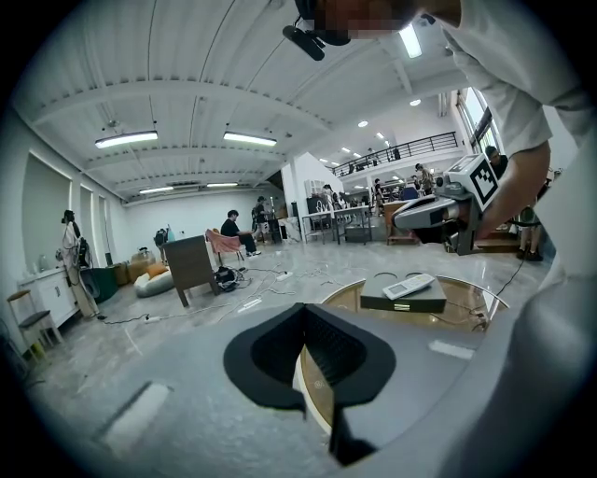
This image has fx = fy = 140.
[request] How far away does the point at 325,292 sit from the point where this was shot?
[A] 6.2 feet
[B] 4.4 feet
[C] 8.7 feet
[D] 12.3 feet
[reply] B
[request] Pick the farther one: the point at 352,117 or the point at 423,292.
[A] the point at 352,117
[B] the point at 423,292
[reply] A
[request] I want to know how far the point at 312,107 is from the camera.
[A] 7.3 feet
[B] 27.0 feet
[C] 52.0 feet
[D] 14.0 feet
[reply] A
